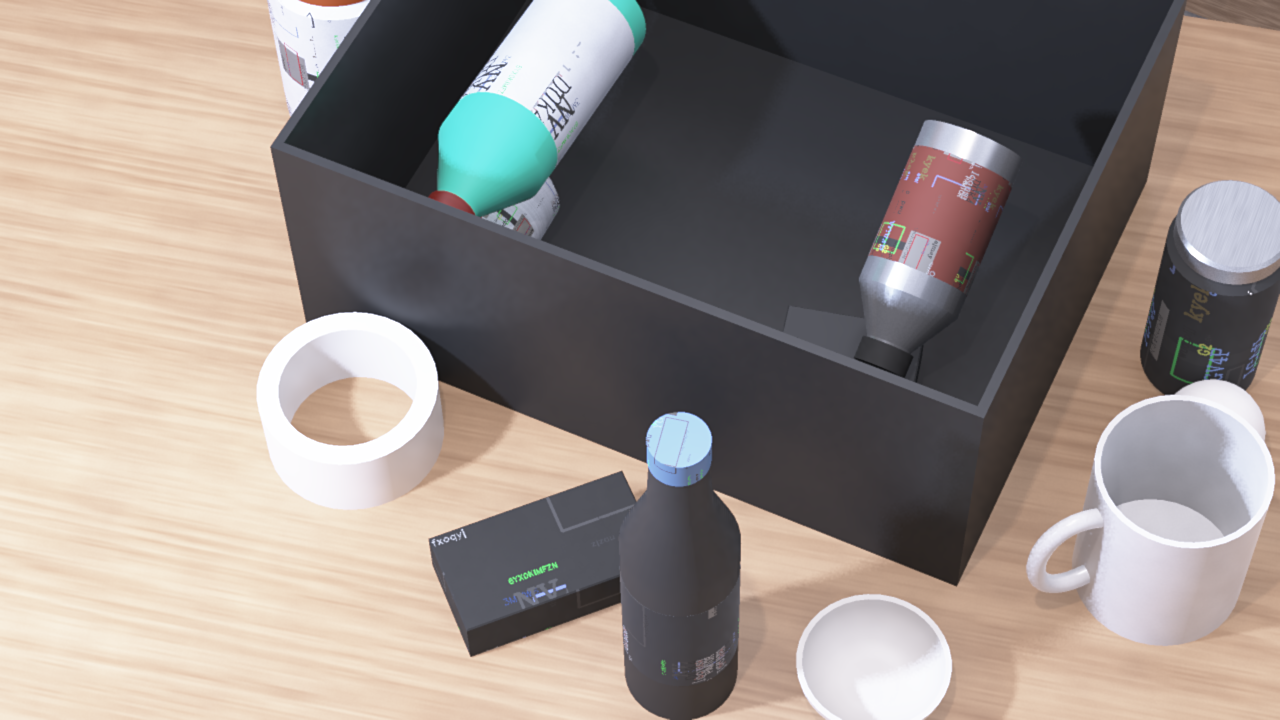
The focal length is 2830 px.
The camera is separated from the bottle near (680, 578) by 1.36 m.
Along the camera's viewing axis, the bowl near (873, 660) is 1.50 m out.
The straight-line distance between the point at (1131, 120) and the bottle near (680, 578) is 0.36 m.
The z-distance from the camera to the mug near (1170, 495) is 1.54 m.
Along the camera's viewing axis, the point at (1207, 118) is 1.70 m out.
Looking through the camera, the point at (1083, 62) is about 1.61 m away.
